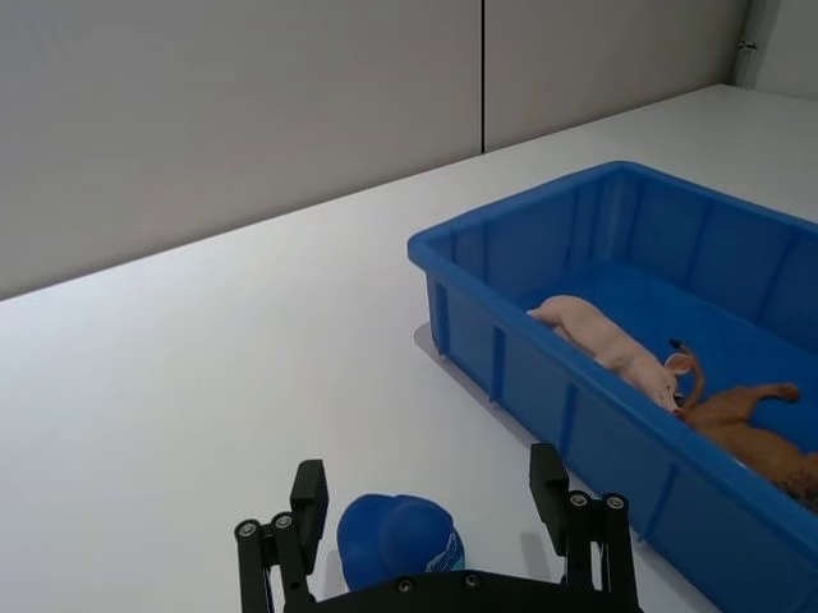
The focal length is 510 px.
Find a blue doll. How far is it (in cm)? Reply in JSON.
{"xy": [398, 540], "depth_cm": 16.8}
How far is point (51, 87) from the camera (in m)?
0.340
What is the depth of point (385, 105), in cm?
47.6
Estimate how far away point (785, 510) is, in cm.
13.4
